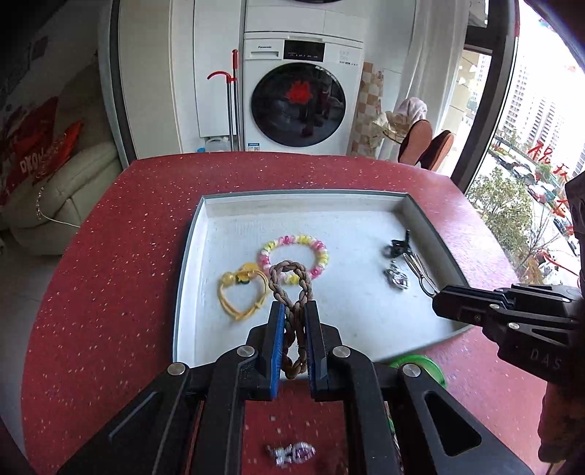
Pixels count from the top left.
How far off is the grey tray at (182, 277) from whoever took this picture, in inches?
Roughly 7.1 in.

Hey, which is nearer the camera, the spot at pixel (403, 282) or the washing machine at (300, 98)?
The spot at pixel (403, 282) is closer.

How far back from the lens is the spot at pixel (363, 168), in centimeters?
The camera is 40.4 cm from the spot at pixel (363, 168).

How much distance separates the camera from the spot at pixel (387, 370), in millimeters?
Roughly 72 mm from the viewpoint.

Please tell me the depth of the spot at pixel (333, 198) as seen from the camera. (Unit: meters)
Approximately 0.288 m.

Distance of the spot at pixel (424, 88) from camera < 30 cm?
no

